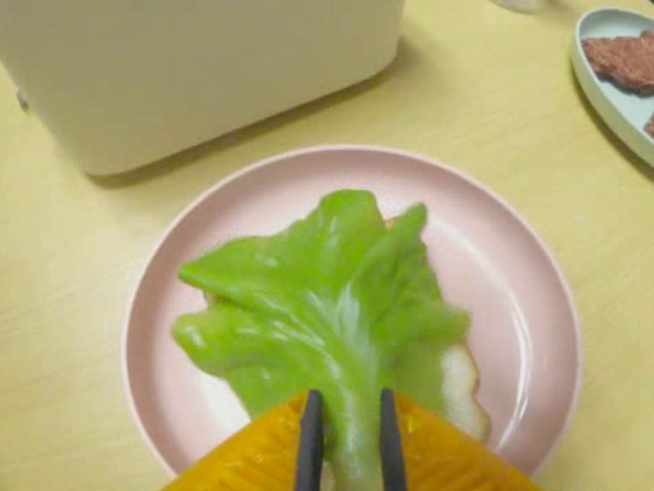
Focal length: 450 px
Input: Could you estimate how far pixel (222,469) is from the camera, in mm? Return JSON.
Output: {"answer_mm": 97}
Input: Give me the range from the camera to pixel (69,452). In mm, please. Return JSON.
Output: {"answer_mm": 186}
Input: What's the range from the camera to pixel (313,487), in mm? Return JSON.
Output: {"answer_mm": 90}
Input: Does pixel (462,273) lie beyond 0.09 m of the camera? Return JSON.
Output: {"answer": true}
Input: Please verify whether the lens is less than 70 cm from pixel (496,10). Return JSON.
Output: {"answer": true}
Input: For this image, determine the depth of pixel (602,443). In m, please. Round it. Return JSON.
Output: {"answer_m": 0.19}
